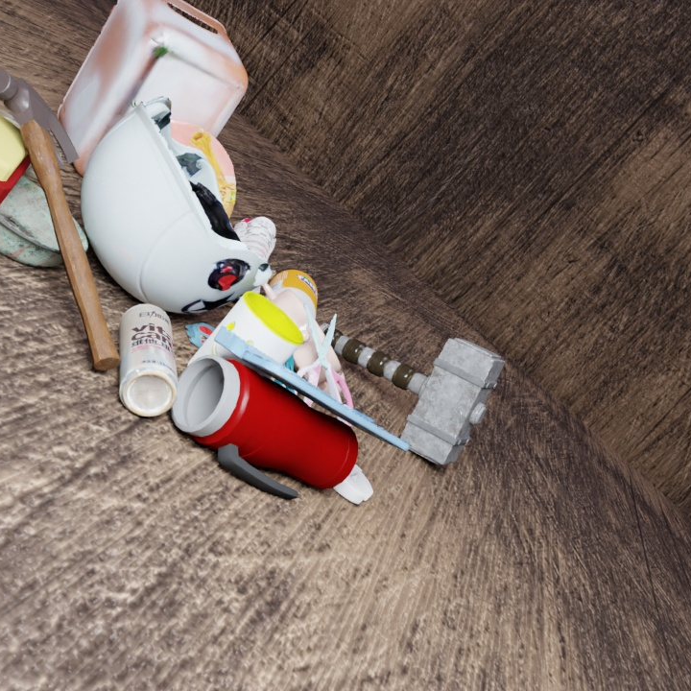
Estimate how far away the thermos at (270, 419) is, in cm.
86.7
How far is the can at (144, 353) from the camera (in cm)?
83.9
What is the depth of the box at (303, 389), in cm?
88.3
